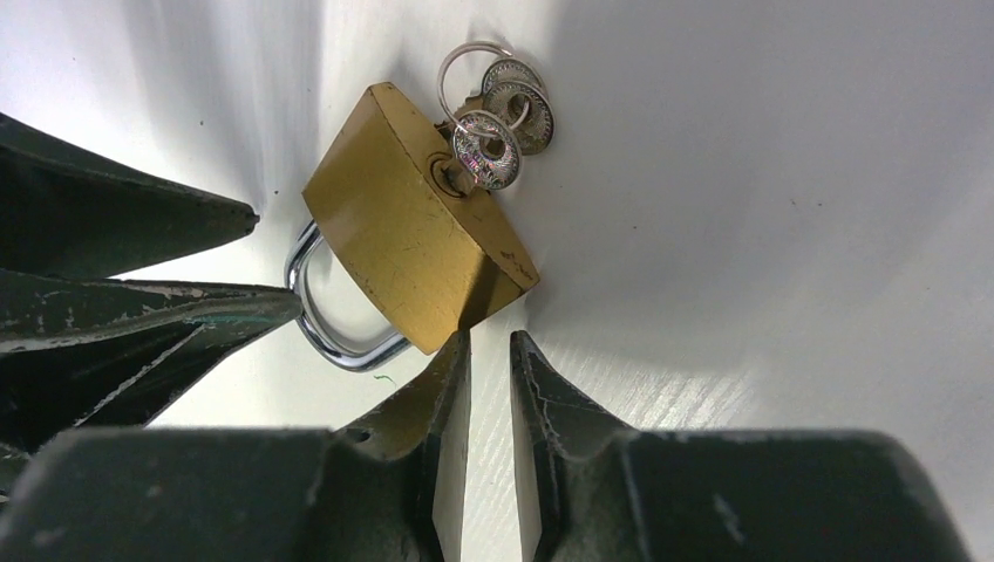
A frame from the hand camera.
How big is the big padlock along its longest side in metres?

0.065 m

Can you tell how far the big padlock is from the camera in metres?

0.136 m

